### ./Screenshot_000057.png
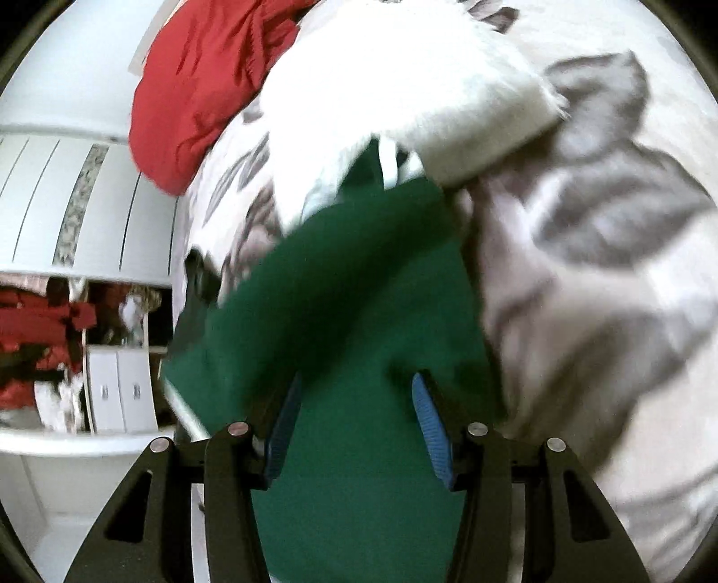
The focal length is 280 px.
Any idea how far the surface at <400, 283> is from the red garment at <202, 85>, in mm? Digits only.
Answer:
809
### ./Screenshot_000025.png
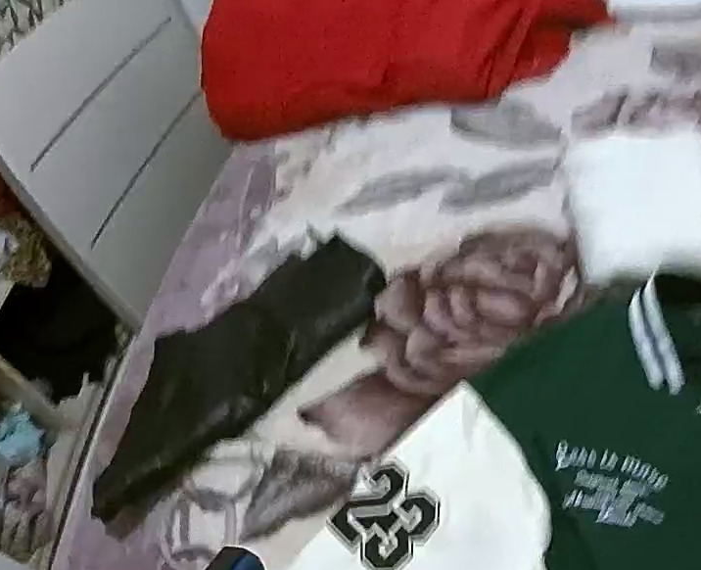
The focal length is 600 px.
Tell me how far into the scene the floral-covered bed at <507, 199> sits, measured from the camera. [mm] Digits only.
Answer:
874
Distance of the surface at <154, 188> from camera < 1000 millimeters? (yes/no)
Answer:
No
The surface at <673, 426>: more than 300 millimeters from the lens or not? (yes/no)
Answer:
Yes
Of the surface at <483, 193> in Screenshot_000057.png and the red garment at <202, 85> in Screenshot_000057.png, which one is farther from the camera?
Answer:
red garment at <202, 85> in Screenshot_000057.png
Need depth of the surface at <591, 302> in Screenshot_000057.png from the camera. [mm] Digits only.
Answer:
111
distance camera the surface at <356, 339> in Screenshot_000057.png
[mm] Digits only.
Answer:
138
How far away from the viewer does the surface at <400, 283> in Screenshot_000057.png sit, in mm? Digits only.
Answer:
141
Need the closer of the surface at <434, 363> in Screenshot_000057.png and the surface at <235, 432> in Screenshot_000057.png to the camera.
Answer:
surface at <235, 432> in Screenshot_000057.png
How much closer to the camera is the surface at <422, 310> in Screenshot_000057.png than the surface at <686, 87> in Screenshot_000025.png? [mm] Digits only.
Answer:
780
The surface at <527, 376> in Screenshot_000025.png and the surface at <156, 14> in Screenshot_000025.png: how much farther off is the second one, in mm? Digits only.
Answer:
1124
